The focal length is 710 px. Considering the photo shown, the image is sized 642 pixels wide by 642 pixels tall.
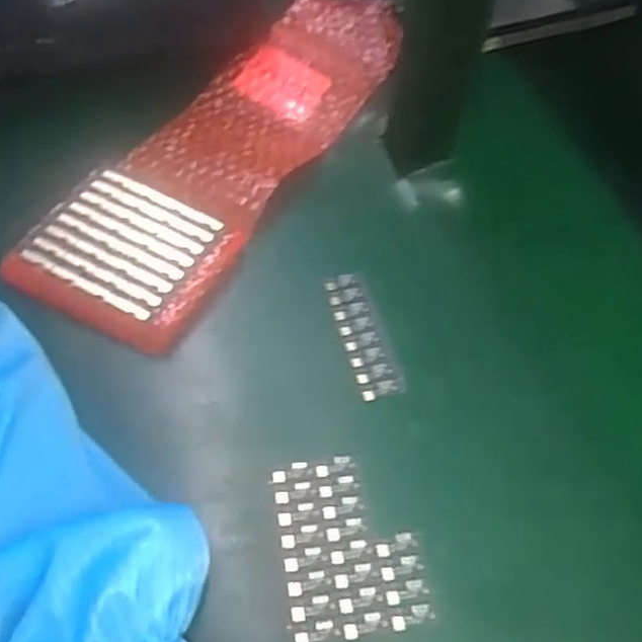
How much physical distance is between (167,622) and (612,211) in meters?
0.424

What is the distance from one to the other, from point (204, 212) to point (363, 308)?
13.2 cm

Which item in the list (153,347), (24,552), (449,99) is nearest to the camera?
(24,552)

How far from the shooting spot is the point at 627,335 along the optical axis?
1.619 ft

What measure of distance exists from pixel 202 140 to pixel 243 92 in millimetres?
68

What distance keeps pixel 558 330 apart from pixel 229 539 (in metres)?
0.258

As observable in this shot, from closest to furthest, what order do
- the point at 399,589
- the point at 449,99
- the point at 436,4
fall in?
the point at 399,589 < the point at 449,99 < the point at 436,4

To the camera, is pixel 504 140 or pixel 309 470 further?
pixel 504 140

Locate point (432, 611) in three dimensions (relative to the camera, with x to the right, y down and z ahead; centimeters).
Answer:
(5.8, 14.8, 37.9)

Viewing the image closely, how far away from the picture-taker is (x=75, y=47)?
0.517m

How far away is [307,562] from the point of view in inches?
15.28

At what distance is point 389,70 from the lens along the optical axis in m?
0.611

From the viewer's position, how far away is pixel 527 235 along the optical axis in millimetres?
529

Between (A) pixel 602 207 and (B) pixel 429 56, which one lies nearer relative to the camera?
(A) pixel 602 207

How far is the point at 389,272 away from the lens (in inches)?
19.52

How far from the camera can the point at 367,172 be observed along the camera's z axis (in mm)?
543

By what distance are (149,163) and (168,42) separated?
99 mm

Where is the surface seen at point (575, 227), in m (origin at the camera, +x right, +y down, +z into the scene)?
(0.193, -0.071, 0.534)

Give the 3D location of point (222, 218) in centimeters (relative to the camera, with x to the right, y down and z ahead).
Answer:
(-7.0, -7.3, 49.7)

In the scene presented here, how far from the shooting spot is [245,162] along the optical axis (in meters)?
0.525

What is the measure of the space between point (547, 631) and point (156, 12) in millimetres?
481

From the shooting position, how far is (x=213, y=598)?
0.377 m

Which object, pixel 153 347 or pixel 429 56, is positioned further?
pixel 429 56
